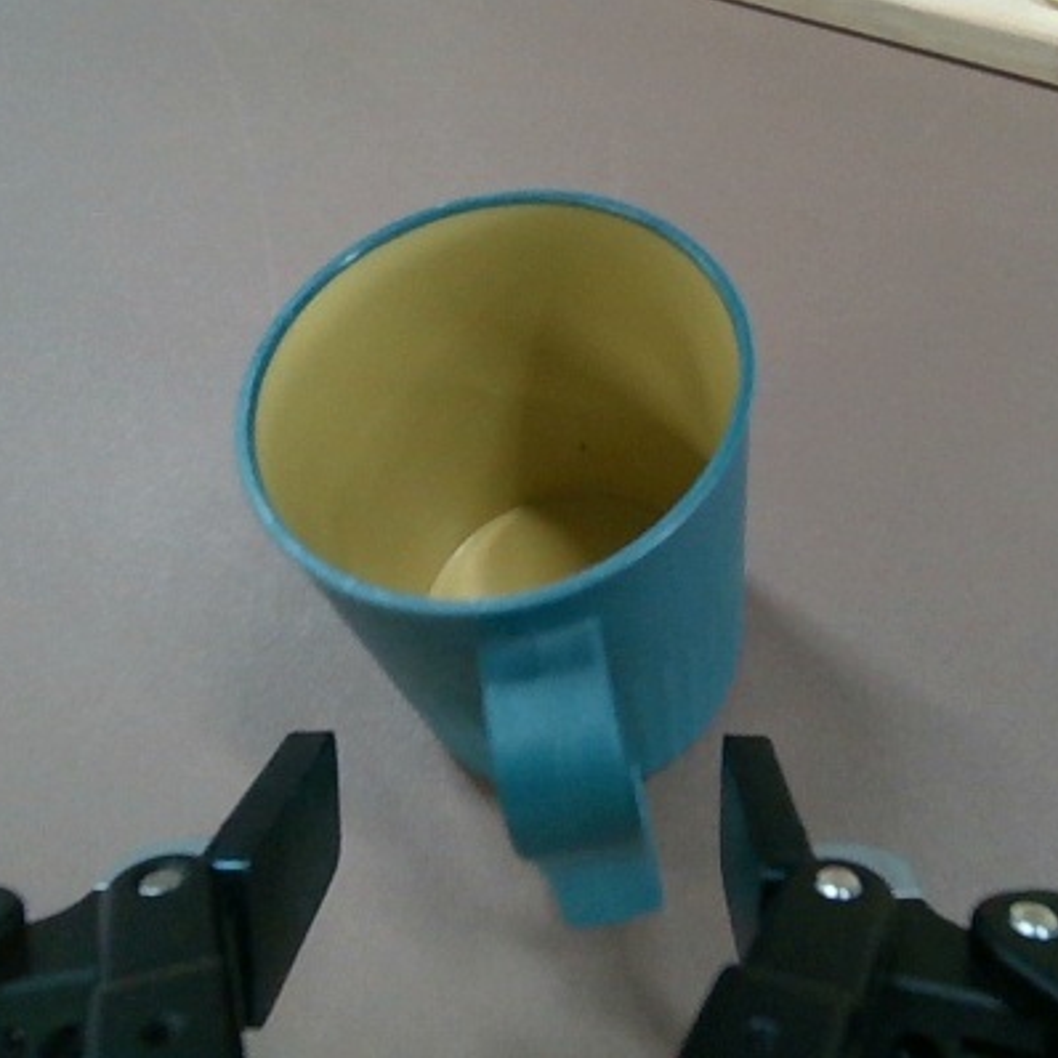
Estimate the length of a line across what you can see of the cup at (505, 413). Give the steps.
Physical span ≈ 11.4 cm
Opposite edges: (370, 236), (724, 698)
Span in the image = √((724 - 370)² + (698 - 236)²) = 582 px
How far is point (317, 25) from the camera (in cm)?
40.8
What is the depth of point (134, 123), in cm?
38.3
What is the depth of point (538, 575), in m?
0.237
